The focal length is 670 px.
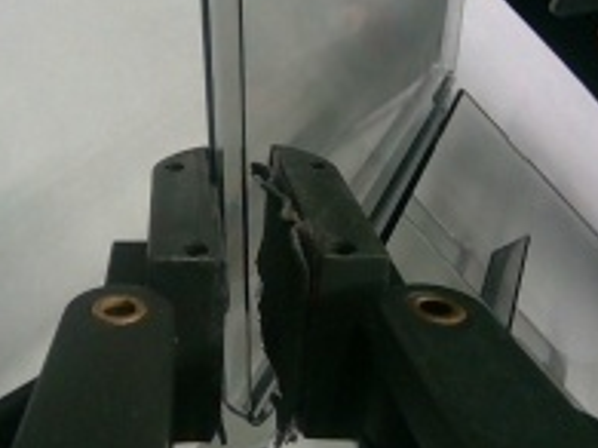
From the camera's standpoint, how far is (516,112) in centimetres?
41.9

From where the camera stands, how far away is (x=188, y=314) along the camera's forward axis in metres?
0.080

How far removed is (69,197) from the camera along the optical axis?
0.166m

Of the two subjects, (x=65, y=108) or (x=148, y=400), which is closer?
(x=148, y=400)

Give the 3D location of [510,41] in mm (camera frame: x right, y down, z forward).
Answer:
(140, -125, 479)

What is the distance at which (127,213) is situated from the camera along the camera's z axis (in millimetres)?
177

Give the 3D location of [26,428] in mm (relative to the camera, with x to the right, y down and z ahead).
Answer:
(-23, 17, 54)

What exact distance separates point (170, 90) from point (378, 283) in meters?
0.152

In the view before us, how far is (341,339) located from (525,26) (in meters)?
0.496

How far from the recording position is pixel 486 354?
0.071 m

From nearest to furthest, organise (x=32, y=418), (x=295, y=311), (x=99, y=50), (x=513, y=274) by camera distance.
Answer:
(x=32, y=418), (x=295, y=311), (x=99, y=50), (x=513, y=274)

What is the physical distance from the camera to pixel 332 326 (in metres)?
0.081

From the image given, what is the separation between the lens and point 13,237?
0.150 metres

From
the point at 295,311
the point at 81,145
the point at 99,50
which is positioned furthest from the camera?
the point at 99,50

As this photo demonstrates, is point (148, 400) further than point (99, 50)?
No

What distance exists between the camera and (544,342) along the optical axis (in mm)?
294

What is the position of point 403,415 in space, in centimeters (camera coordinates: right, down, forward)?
(0.9, 1.8, 6.7)

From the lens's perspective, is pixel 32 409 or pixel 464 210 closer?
pixel 32 409

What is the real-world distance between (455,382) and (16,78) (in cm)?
15.1

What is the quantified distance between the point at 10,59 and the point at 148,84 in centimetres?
4.8

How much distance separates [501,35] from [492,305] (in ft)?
0.881

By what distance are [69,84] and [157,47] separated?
4.5 centimetres

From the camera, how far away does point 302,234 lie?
0.281 ft
